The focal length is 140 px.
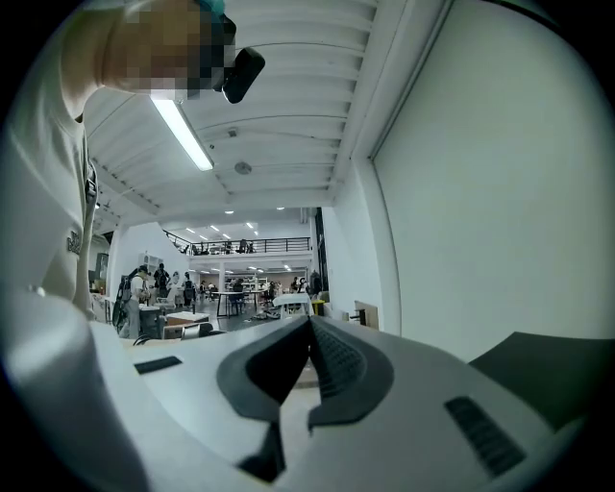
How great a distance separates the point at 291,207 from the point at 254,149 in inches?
48.14

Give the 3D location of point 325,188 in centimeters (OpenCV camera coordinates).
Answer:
(28.9, -108.5, 260.9)

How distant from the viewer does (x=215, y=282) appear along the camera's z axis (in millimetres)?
4570

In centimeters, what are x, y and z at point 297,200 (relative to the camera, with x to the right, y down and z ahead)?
(-22.9, -85.1, 259.5)

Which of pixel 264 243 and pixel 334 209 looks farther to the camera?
pixel 264 243

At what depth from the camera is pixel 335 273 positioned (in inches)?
109.87

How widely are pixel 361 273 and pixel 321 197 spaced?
164.1cm

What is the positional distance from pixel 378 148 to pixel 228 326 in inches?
179.67

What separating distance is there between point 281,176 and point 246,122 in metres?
1.02

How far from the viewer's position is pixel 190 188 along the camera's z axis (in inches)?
83.23

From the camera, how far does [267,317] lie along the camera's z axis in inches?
158.53

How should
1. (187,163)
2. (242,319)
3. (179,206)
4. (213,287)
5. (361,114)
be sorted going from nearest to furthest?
(361,114) < (187,163) < (179,206) < (242,319) < (213,287)

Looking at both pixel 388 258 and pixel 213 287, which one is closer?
pixel 388 258

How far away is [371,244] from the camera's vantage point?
1309 mm

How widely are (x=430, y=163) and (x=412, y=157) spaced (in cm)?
20.3

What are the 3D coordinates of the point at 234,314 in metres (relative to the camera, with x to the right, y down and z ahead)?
(-2.400, 2.185, 4.110)

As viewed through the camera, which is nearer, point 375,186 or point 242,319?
point 375,186

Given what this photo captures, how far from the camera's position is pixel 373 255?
50.63 inches

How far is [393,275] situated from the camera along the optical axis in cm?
116.9

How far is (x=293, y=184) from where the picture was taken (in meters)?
2.43

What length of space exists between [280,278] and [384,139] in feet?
16.00

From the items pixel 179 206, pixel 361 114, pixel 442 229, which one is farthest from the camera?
pixel 179 206

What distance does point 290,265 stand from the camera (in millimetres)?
5086
